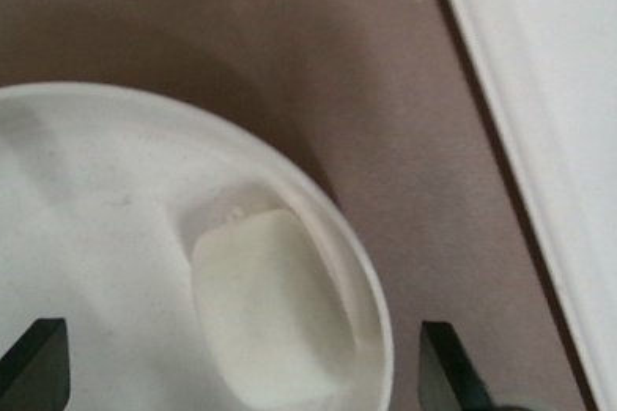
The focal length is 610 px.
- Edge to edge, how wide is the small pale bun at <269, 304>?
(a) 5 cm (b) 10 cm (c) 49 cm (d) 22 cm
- a
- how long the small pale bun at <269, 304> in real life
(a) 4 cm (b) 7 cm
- b
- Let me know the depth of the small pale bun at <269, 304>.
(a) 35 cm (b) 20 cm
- b
